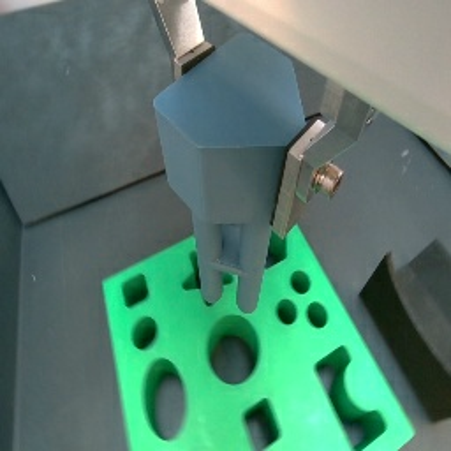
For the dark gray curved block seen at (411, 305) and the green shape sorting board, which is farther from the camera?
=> the dark gray curved block
